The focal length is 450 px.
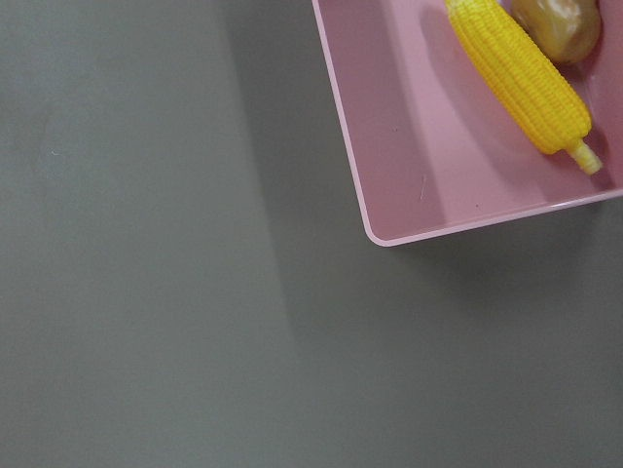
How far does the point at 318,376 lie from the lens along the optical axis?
40.2 centimetres

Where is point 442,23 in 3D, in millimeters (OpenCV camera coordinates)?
(122, -198, 422)

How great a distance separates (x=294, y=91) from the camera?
0.423 m

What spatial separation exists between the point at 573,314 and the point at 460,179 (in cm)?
15.2

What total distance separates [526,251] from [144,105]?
376 millimetres

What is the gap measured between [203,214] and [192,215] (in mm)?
11

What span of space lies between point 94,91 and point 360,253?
29.7cm

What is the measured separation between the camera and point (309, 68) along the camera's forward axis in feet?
1.392

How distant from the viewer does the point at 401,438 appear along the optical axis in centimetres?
39.4

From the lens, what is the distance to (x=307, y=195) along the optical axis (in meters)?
0.416

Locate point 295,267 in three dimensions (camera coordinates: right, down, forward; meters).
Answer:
(-0.015, 0.028, 0.411)

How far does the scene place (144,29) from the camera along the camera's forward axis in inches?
17.13

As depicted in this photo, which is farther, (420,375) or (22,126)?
(22,126)

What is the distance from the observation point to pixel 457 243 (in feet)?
1.329

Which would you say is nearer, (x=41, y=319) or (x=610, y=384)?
(x=610, y=384)

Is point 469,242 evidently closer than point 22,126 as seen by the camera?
Yes

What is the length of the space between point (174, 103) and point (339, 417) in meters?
0.325

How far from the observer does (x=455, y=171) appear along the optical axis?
1.341ft

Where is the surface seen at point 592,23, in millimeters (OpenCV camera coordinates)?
(232, -176, 372)

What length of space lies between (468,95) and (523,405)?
278mm

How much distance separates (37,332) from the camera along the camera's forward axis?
420 millimetres
